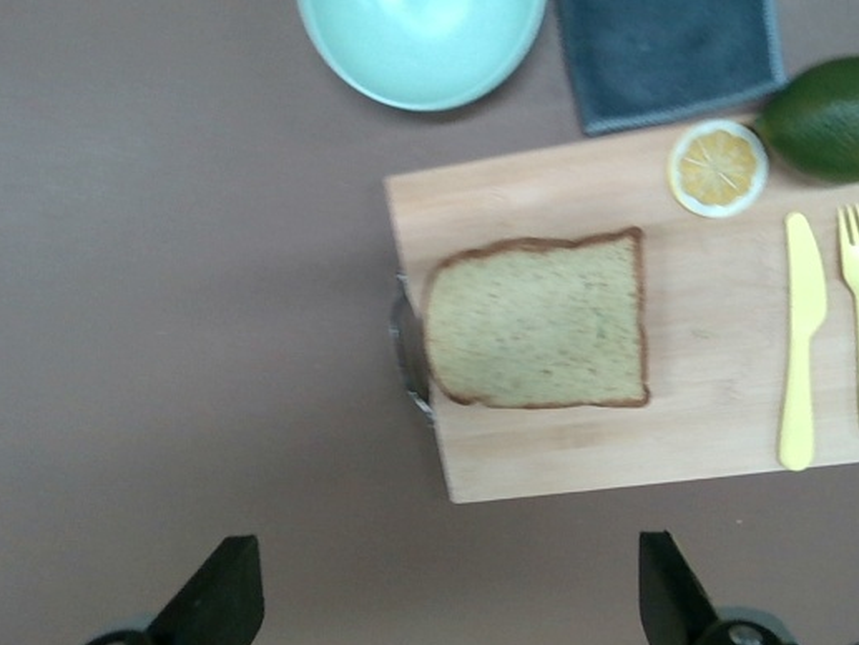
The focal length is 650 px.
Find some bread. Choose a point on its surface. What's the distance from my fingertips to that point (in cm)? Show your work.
Where the fingertips would meet: pixel (451, 542), depth: about 16.4 cm
Bread: pixel (532, 321), depth: about 41.3 cm
Ahead = object depth - fingertip depth = 41.3 - 16.4 = 24.9 cm
Right of the fingertips: about 3.6 cm
Down from the fingertips: about -5.1 cm
Straight-line distance = sqrt(ahead^2 + right^2 + down^2) = sqrt(24.9^2 + 3.6^2 + (-5.1)^2) = 25.7 cm
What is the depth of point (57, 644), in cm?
54.5
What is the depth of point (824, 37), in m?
0.377
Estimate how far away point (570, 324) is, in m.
0.412
